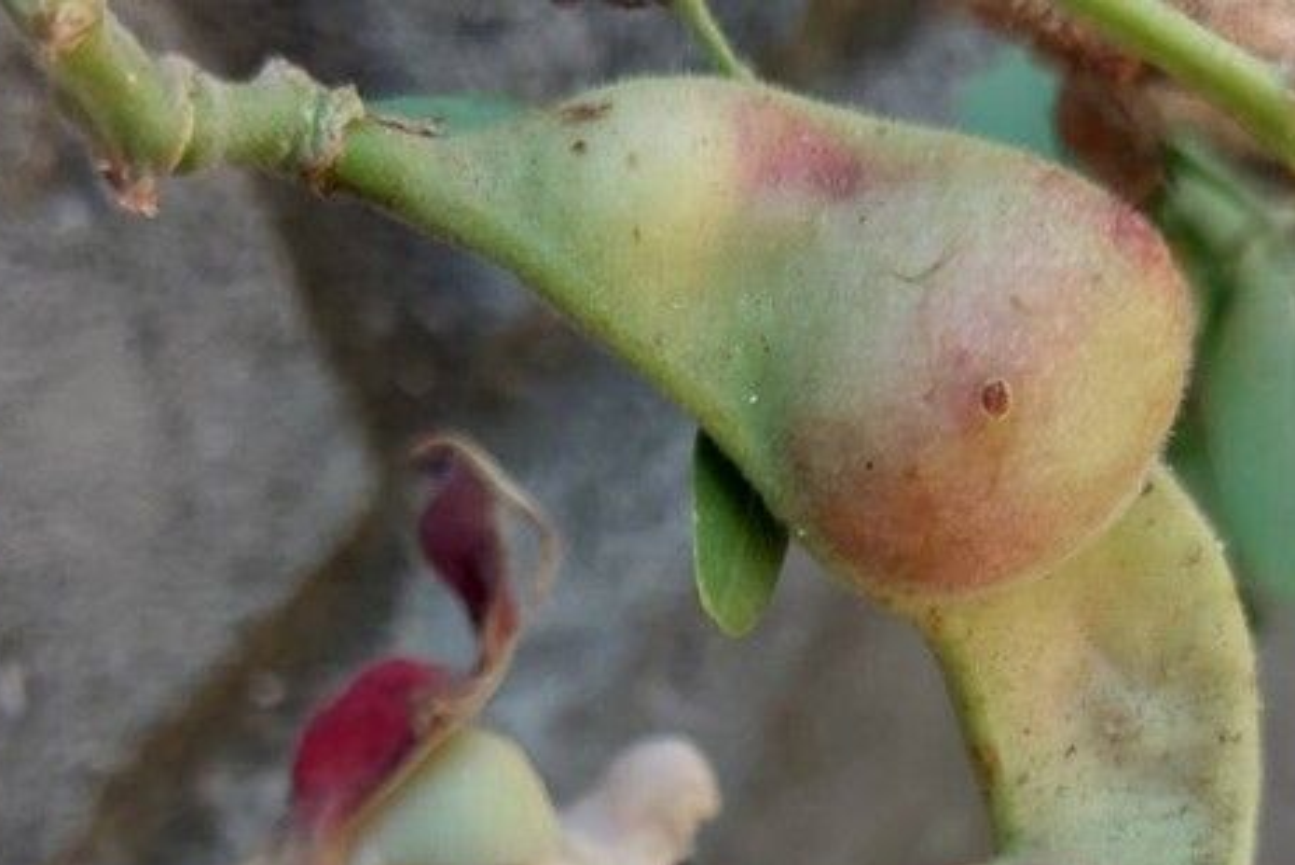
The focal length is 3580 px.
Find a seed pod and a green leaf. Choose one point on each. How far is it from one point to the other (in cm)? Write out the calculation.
Seed pod: pixel (848, 314), depth ≈ 14.4 cm
Green leaf: pixel (1268, 418), depth ≈ 20.4 cm
Gap across the image ≈ 2.6 cm
Depth gap = 20.4 - 14.4 = 6.0 cm
Distance = √(gap across the image² + depth gap²) = √(2.6² + 6.0²) = 6.5 cm
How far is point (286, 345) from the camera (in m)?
0.20
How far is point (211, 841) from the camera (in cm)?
22.4
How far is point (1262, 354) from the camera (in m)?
0.20
